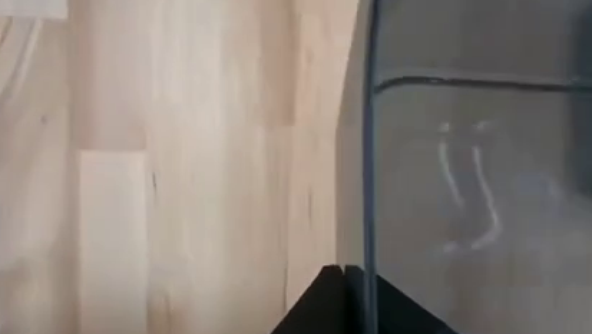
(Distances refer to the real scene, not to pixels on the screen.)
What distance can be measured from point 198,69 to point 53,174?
0.112 meters

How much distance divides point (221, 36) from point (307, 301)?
0.823 feet

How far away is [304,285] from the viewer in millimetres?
316

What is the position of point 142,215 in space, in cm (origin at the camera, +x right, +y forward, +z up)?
(-9.9, 30.1, -3.2)

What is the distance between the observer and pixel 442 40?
0.927 feet

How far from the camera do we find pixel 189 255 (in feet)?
1.003

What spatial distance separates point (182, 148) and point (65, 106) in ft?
0.246

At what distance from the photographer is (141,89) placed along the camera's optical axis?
29.9cm

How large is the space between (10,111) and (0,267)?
98mm

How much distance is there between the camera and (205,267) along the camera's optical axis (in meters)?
0.307

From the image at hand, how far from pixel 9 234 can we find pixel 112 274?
0.220ft

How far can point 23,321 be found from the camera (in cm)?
29.4

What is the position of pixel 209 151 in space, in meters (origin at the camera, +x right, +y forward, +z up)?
(-0.056, 0.305, 0.010)

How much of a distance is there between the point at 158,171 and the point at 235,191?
51 millimetres

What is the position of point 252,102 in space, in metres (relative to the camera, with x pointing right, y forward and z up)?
(-0.028, 0.307, 0.041)

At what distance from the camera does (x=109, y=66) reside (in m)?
0.296

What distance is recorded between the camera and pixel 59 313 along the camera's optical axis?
297 millimetres

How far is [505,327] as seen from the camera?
1.095 ft

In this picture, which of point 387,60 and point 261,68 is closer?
point 387,60

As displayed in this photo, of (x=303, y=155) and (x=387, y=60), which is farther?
(x=303, y=155)
